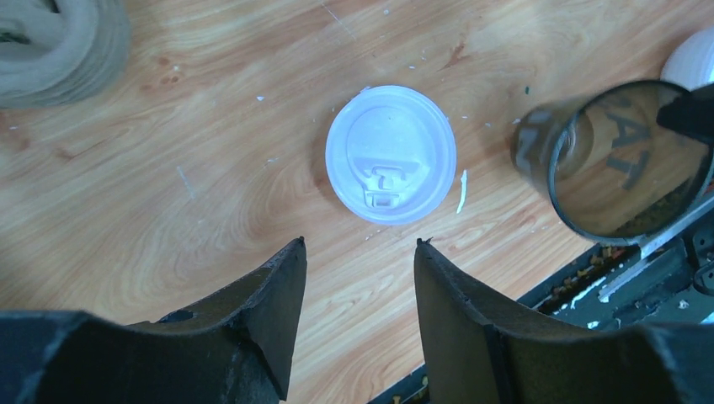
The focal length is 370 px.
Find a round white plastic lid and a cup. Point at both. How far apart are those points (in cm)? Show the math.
Round white plastic lid: at (390, 151), depth ~ 25.4 cm
Cup: at (618, 170), depth ~ 21.9 cm
Difference in the image plane ~ 13.8 cm
Depth difference = 25.4 - 21.9 = 3.5 cm
Total distance = sqrt(difference in the image plane**2 + depth difference**2) = sqrt(13.8**2 + 3.5**2) = 14.2 cm
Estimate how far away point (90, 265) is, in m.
0.219
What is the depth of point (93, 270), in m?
0.220
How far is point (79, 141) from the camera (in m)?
0.209
